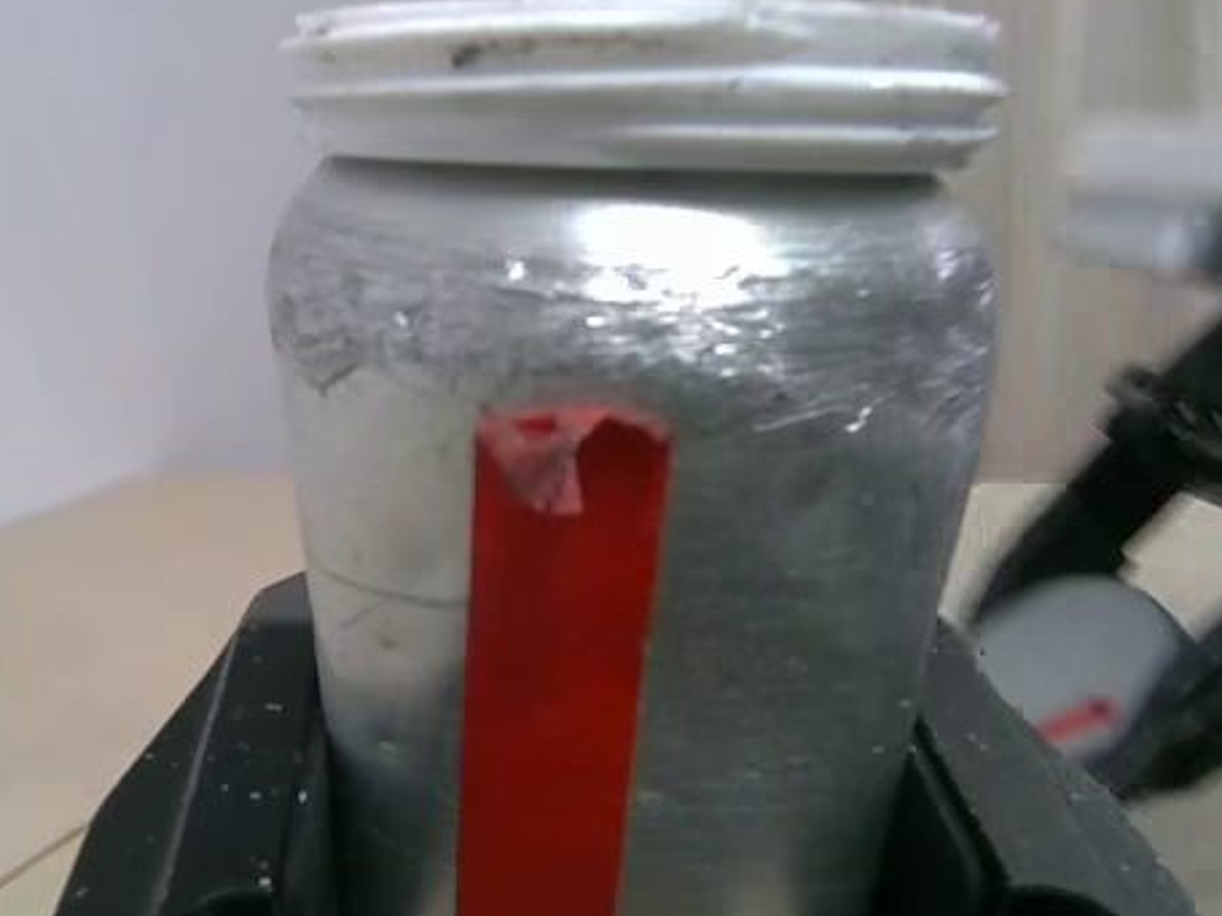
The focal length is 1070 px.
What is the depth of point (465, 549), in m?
0.058
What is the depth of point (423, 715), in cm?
6.2
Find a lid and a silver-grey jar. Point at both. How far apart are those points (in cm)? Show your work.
Lid: pixel (576, 81), depth ≈ 5.4 cm
Silver-grey jar: pixel (675, 210), depth ≈ 5.5 cm
Offset in the image plane ≈ 0.8 cm
Depth offset = 5.5 - 5.4 = 0.1 cm
Total distance = sqrt(offset in the image plane^2 + depth offset^2) = sqrt(0.8^2 + 0.1^2) = 0.8 cm
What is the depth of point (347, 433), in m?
0.061
